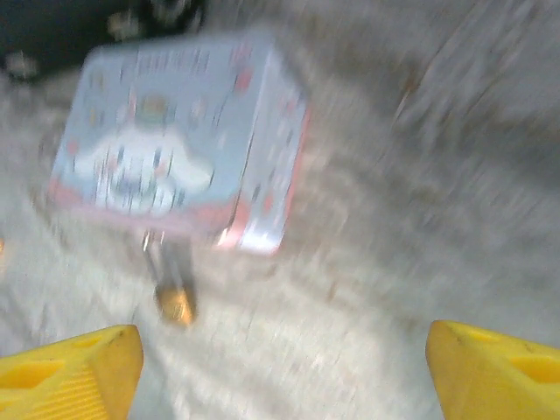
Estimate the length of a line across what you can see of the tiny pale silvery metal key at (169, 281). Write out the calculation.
Actual span ~ 7.1 cm
Edges: (166, 241), (174, 323)
Apparent span = sqrt((174 - 166)**2 + (323 - 241)**2) = 82 px
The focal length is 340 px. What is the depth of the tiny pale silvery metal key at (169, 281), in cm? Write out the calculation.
Distance = focal length * actual span / apparent span = 340 * 7.1 / 82 = 29.4 cm
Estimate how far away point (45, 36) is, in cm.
34.0
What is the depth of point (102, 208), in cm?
23.1
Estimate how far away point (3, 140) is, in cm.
45.1
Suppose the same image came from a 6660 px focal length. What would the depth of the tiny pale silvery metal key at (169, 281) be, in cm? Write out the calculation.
Distance = focal length * actual span / apparent span = 6660 * 7.1 / 82 = 576.7 cm
